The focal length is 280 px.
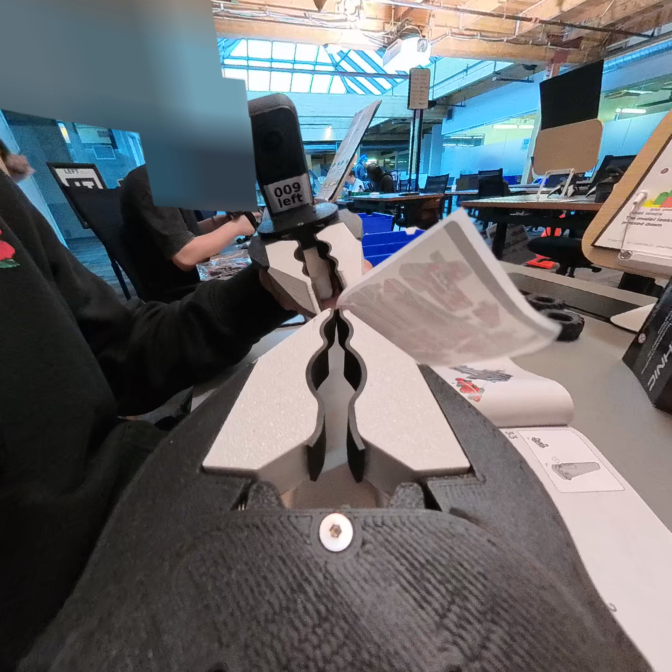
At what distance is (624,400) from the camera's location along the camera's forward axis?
0.28 metres

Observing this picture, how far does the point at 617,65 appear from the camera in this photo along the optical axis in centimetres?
496.8

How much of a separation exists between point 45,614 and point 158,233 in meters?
1.01

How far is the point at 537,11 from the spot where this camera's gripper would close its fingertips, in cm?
739.5

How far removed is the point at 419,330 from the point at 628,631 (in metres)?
0.18

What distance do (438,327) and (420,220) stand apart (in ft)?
13.62

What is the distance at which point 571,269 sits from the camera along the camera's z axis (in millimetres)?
2035

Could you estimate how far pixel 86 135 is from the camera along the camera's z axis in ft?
14.19

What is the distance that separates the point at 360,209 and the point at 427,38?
3.13 meters

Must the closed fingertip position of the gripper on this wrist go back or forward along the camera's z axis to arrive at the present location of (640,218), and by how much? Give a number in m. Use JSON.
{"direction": "forward", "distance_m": 0.209}

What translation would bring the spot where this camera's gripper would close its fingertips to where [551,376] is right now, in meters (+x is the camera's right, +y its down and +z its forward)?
(0.241, 0.060, 0.163)

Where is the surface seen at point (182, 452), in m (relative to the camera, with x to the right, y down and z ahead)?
(-0.036, 0.028, 0.067)

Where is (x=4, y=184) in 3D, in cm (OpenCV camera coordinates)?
(-28.1, -12.8, 23.9)

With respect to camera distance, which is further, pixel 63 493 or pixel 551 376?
pixel 551 376

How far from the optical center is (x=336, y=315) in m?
0.13

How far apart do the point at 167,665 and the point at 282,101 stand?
0.26 metres

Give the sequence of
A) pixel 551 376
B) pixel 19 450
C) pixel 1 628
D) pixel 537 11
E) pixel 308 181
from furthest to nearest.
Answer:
pixel 537 11, pixel 551 376, pixel 308 181, pixel 19 450, pixel 1 628

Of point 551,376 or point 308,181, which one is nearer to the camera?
point 308,181

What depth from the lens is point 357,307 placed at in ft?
0.45

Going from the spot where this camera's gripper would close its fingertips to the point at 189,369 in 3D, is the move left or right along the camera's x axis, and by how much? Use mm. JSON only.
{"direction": "left", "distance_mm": 165}

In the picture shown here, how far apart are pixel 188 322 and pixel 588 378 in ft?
1.46

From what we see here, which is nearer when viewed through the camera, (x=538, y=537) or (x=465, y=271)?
(x=538, y=537)

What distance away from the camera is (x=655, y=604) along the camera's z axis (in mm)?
145

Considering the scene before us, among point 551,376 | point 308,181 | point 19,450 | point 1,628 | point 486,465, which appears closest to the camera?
point 486,465

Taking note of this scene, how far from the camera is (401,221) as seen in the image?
408.3cm

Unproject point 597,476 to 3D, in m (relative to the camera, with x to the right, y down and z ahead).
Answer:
(0.190, 0.102, 0.205)

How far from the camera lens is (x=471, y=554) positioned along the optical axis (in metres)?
0.05
